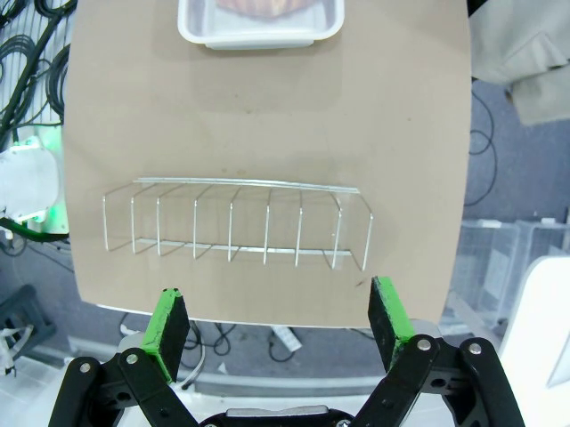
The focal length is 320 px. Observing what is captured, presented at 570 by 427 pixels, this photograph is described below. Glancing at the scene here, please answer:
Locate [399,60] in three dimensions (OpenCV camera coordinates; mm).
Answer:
(146, -209, 375)

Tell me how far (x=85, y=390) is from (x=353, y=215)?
37.7cm

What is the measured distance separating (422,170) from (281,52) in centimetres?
24.2

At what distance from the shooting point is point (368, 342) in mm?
1472

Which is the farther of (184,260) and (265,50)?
(184,260)

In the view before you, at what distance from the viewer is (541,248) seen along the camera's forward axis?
1261 millimetres

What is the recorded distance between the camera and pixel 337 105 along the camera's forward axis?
39.2 centimetres

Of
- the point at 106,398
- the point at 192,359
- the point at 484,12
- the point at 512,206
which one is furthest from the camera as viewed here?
the point at 192,359

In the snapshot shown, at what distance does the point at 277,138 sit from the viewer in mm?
405

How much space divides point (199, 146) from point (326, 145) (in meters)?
0.17

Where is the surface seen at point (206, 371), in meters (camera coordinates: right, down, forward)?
(-0.442, 0.818, 1.565)

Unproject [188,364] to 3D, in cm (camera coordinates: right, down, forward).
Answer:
(-53.9, 78.2, 156.3)

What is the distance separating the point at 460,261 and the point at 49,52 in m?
1.61

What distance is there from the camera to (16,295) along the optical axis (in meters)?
1.55

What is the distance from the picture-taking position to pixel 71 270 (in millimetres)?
1540

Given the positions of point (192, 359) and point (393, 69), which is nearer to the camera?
point (393, 69)

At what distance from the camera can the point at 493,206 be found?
126.9 cm

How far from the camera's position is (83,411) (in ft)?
0.22

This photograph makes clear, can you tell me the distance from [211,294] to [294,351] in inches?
47.07

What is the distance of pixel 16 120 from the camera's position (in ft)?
1.72

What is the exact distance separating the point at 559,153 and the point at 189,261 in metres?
1.75

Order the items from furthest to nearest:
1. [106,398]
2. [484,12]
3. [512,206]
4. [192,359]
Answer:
[192,359] → [512,206] → [484,12] → [106,398]

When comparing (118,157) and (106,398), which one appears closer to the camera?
(106,398)
